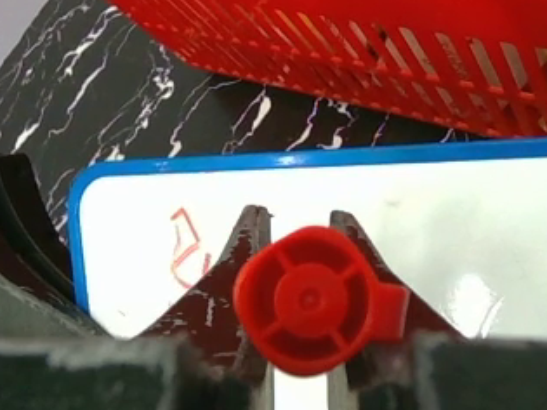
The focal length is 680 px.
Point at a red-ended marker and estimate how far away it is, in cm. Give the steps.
Position in the image: (311, 301)
Opposite edges: (292, 233), (348, 360)
Apparent size = √((348 − 292)² + (360 − 233)²) = 139 px
Real size ≈ 1.5 cm
Depth = focal length × real size / apparent size = 680 × 1.5 / 139 = 7.3 cm
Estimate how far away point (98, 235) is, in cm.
25.7
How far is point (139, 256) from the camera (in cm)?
25.0
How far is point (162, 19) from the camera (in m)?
0.43
